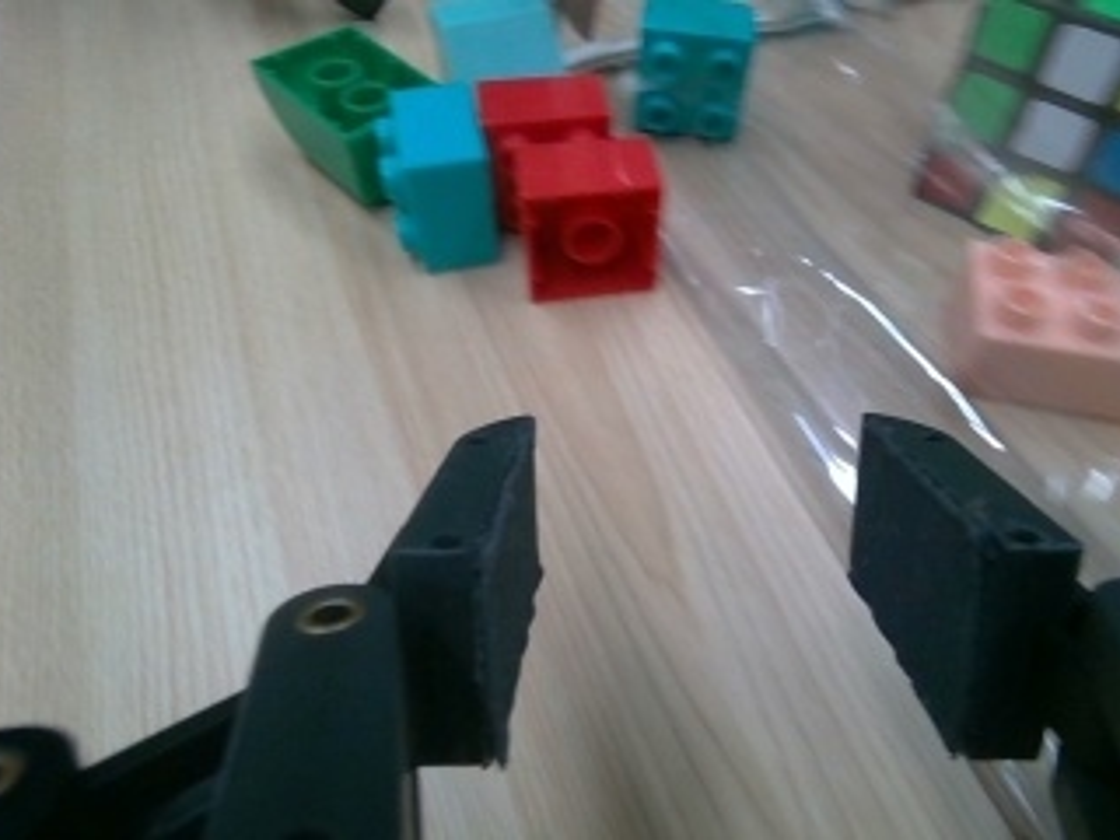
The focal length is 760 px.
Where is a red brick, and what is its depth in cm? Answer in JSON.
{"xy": [582, 173], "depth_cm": 16.6}
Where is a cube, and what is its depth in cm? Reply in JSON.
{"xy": [1100, 106], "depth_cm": 17.1}
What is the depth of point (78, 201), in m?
0.20
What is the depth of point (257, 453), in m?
0.16
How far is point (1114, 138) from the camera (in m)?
0.17
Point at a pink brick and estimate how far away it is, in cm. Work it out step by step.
Position in the image: (1055, 323)
Edges: (1054, 412), (1084, 250)
Apparent size = sqrt((1084 - 1054)^2 + (412 - 250)^2) = 165 px
Real size: about 3.7 cm
Depth = focal length * real size / apparent size = 760 * 3.7 / 165 = 17.0 cm
